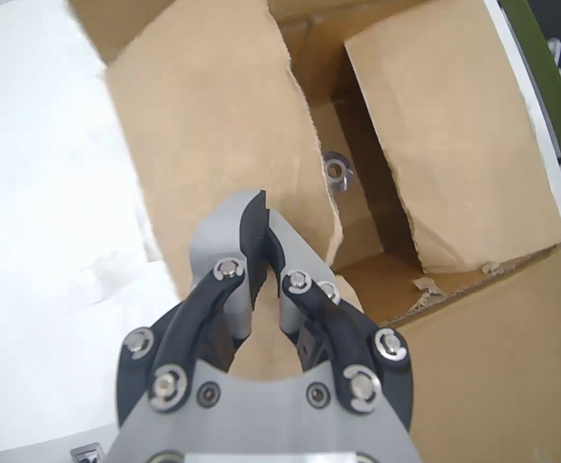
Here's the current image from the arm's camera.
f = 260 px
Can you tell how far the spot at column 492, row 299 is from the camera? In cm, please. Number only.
19.2

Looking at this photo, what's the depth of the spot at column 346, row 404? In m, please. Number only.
0.058

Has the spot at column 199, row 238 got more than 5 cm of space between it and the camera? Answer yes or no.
yes

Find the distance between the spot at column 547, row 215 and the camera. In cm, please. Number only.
20.3

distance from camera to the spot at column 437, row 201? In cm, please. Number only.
21.9

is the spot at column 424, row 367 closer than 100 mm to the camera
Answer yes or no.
no

